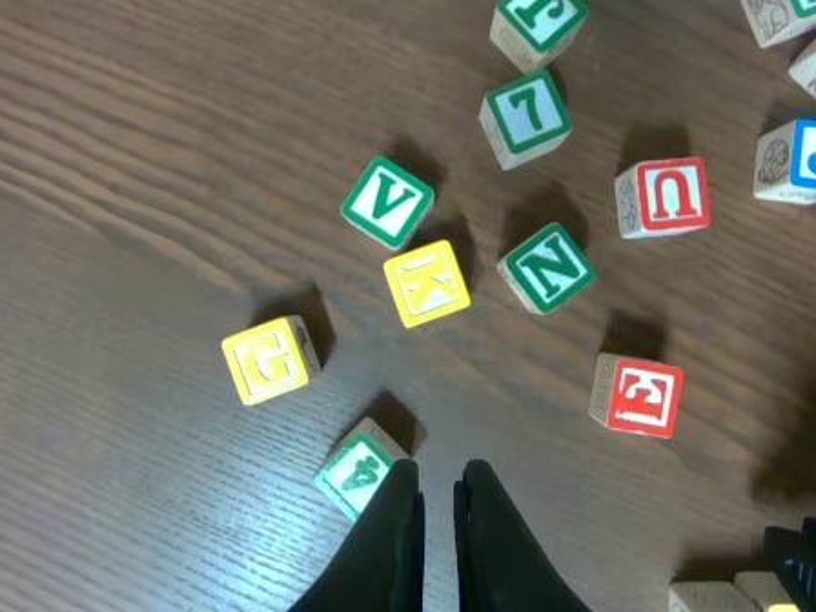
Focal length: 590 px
Tell me if the yellow block at (423, 274) is wider than 0.5 inches.
Yes
Estimate depth: the yellow block at (423, 274).
9.9 inches
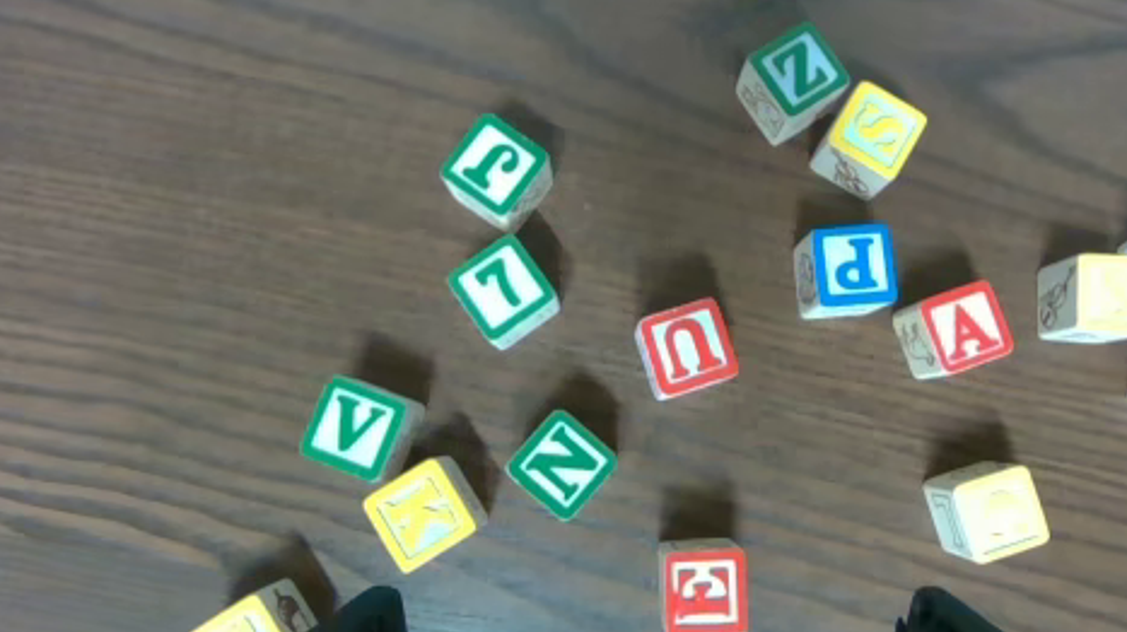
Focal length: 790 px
Tell me if the red-framed cube at (681, 334) is wider than 2 inches.
No
Estimate depth: the yellow block at (425, 512).
10.8 inches
